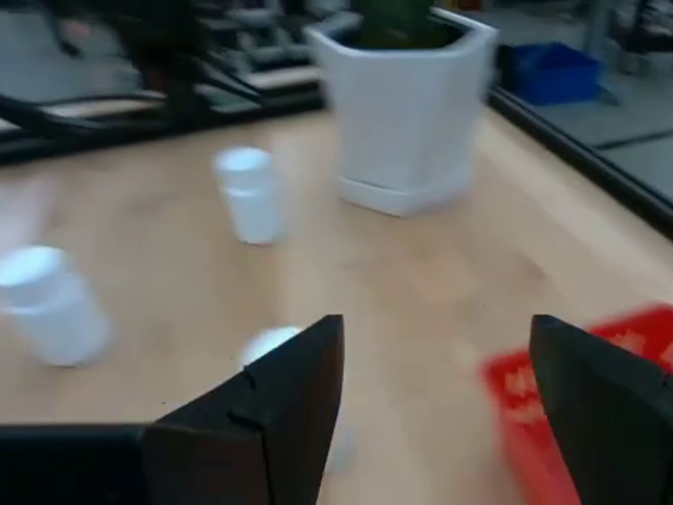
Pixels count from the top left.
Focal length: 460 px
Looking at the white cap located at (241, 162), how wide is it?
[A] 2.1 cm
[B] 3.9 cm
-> B
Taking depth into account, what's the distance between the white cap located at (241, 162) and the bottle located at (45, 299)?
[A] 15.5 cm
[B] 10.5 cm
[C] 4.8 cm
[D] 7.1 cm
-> A
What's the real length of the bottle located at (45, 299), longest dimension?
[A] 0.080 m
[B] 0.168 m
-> A
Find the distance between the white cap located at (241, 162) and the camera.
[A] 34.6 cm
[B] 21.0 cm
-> A
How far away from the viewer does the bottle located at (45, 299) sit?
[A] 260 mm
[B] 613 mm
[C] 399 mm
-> A
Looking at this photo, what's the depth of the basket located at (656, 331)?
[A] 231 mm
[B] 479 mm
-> A
